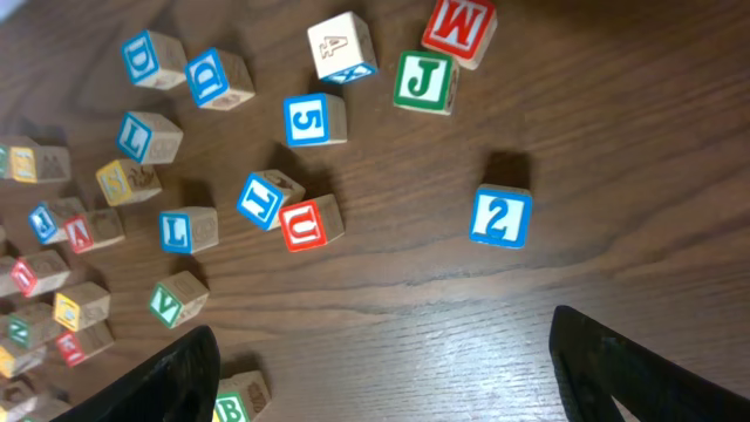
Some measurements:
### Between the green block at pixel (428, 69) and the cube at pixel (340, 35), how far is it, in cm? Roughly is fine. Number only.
6

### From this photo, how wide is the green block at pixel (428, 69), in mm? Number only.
34

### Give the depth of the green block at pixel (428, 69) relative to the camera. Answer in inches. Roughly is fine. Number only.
8

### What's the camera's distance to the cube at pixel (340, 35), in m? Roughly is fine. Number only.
0.22

